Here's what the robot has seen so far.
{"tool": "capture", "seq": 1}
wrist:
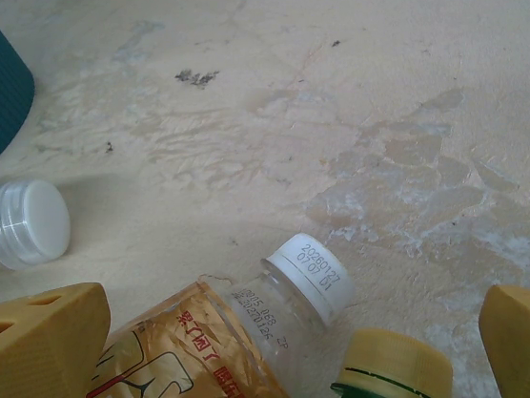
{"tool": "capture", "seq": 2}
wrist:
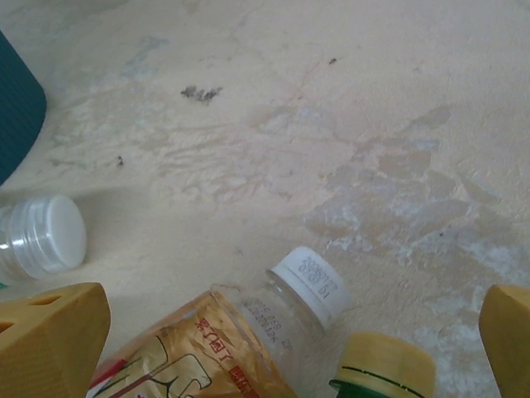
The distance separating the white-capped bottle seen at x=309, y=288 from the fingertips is 3.9 cm.
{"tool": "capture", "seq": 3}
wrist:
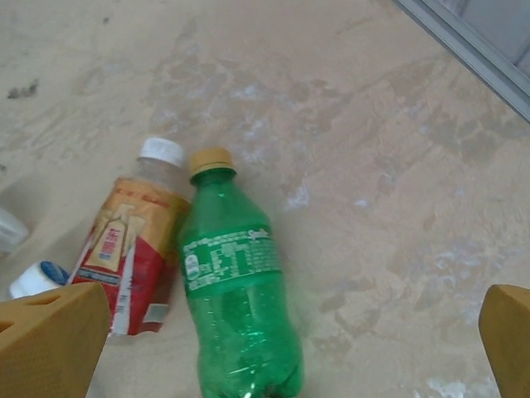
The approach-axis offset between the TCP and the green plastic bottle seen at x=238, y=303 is 8.5 cm.
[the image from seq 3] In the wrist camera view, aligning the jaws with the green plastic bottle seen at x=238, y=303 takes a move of 3.1 cm to the left and 9.1 cm down.
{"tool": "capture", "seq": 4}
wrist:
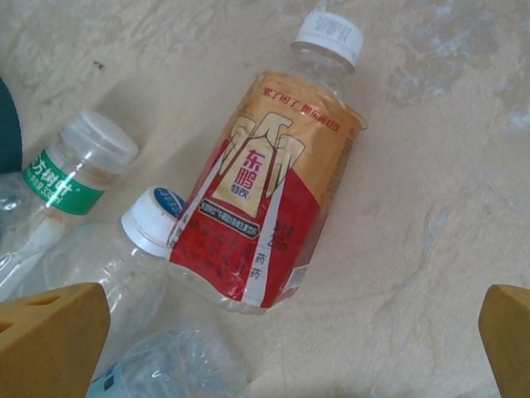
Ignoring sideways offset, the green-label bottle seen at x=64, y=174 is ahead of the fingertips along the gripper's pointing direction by 10.7 cm.
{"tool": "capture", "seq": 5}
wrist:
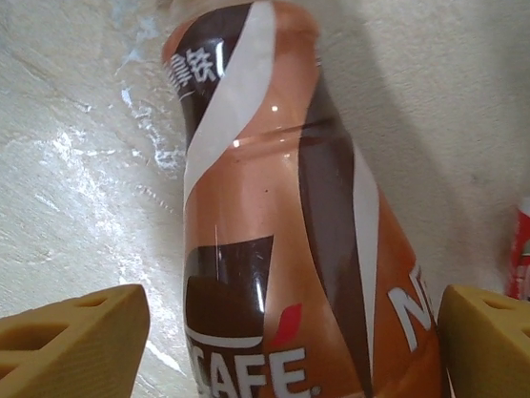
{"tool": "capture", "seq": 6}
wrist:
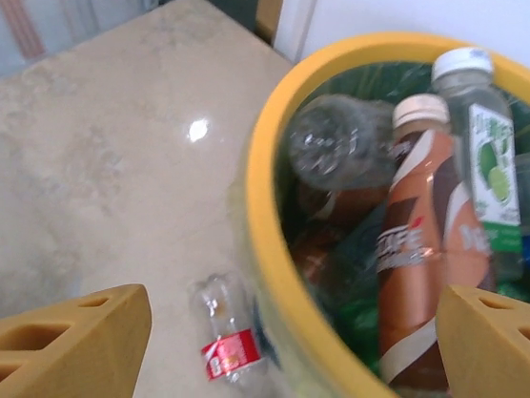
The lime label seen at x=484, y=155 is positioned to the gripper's right.
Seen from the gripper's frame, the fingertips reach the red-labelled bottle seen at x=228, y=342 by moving 6.5 cm to the left, 24.7 cm down and 18.1 cm forward.
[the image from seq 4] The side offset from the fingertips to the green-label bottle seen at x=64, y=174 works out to 12.4 cm to the left.
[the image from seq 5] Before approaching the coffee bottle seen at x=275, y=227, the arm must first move 0.3 cm to the left and 3.2 cm up.
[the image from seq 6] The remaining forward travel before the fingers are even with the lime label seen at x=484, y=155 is 14.8 cm.
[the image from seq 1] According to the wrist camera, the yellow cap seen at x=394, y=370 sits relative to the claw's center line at 1.9 cm down.
